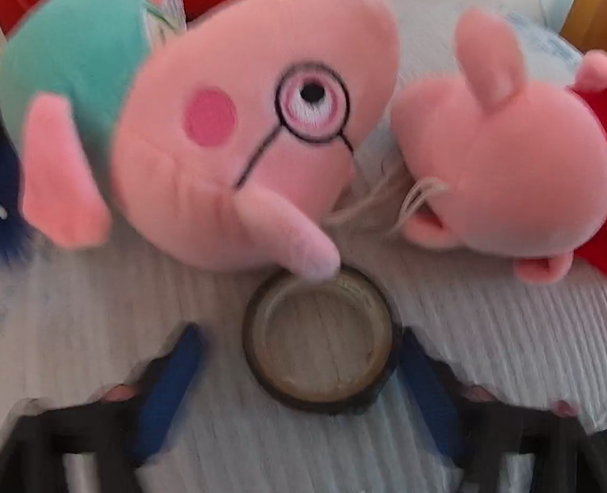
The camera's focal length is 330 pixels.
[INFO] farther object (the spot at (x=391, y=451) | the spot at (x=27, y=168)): spot at (x=391, y=451)
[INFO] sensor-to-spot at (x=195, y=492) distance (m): 0.098
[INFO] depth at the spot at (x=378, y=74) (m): 0.102
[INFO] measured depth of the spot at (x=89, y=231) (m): 0.102
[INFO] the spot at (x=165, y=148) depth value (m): 0.094
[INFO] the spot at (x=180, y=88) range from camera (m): 0.091
